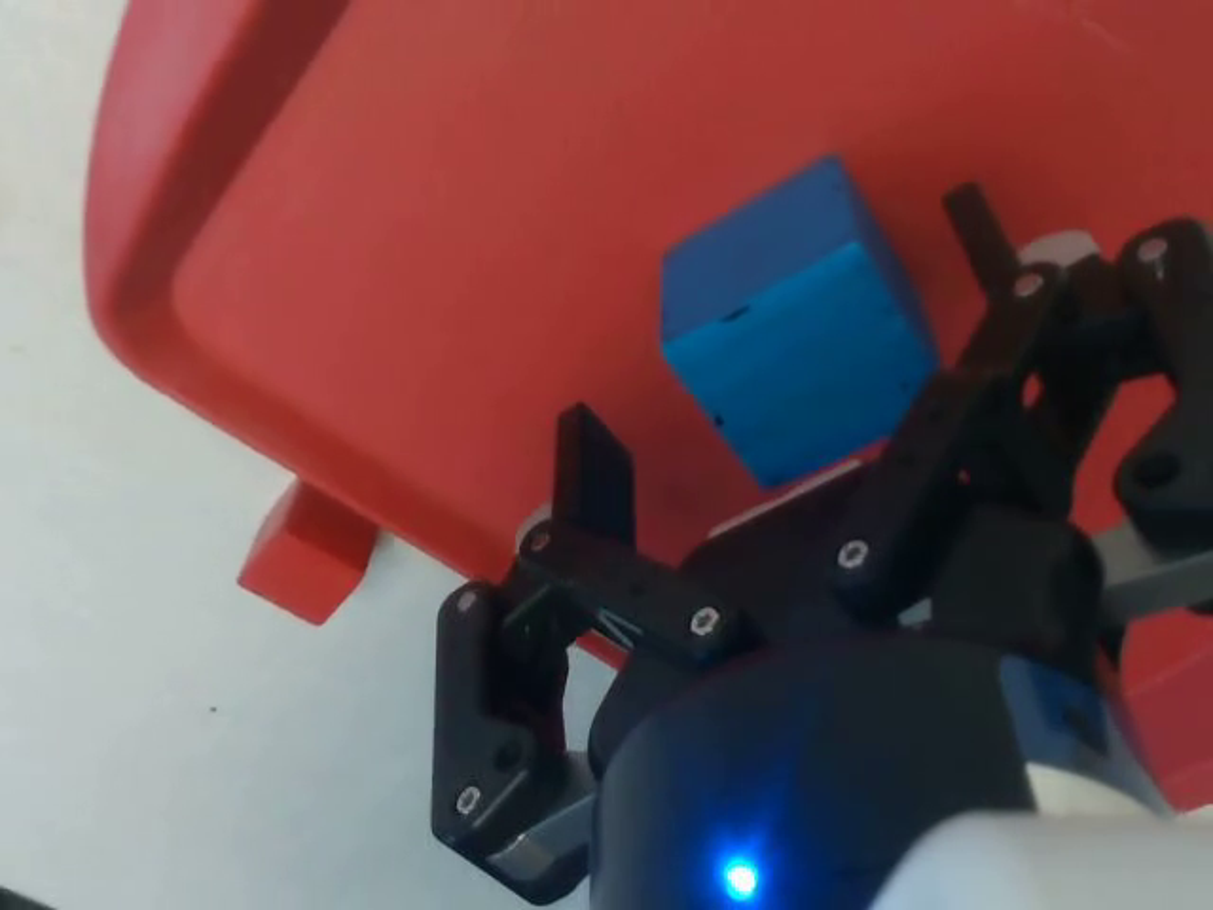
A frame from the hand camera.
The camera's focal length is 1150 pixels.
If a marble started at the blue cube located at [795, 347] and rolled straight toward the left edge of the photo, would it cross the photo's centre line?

yes

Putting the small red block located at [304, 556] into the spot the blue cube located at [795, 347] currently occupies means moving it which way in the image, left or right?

right

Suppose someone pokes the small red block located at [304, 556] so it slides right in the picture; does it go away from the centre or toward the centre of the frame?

toward the centre

